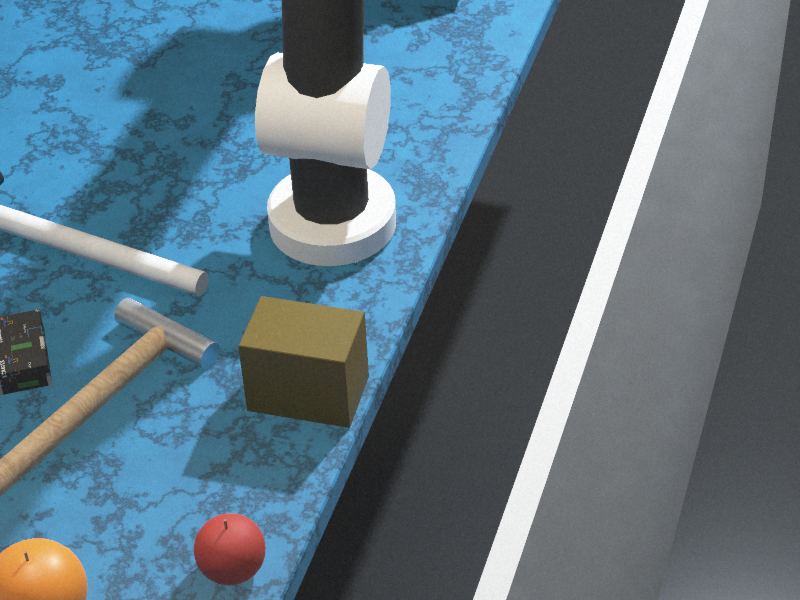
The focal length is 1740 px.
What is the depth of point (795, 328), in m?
2.773
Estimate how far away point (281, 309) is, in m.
1.570
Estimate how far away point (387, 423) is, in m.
2.652
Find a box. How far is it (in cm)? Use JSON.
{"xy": [304, 361], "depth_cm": 153.1}
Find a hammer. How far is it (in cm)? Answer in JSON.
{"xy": [109, 383], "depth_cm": 159.7}
